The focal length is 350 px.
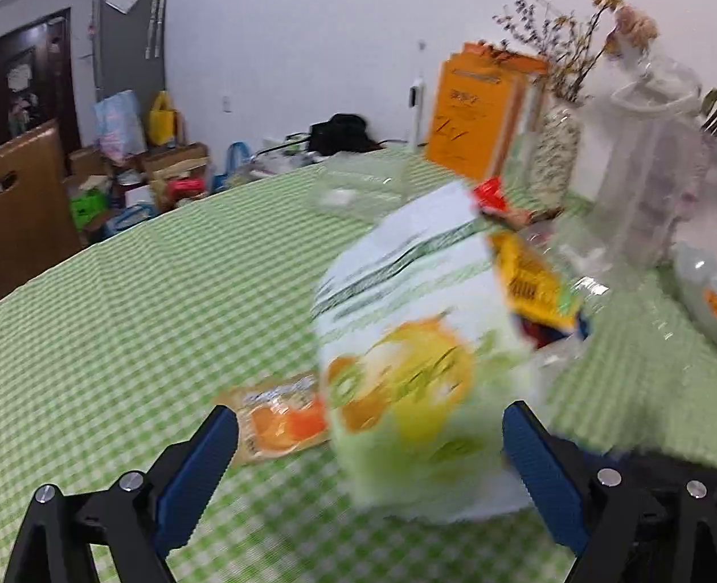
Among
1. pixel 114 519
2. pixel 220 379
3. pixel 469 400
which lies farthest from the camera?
pixel 220 379

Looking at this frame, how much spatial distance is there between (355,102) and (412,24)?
29.7cm

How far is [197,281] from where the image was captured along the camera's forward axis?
0.319 m

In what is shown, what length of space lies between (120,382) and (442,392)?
0.769ft

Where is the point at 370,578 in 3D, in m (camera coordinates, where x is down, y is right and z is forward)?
(0.147, 0.005, 0.136)

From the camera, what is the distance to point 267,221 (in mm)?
414

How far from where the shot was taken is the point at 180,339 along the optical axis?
0.260 meters

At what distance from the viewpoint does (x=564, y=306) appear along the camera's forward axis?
0.212 metres

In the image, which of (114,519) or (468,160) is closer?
(114,519)

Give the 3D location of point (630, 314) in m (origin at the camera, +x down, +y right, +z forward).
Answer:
(0.022, 0.311, 0.313)

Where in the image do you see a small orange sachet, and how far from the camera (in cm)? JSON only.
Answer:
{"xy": [283, 424], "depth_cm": 20.6}

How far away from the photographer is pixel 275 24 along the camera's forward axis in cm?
97.8

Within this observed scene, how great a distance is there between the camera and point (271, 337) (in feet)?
0.879

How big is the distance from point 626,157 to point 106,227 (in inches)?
69.50

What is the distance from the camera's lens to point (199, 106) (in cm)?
171.8

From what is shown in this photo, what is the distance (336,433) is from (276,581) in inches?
3.59

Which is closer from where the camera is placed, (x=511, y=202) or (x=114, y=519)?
(x=114, y=519)

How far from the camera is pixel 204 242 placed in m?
0.376
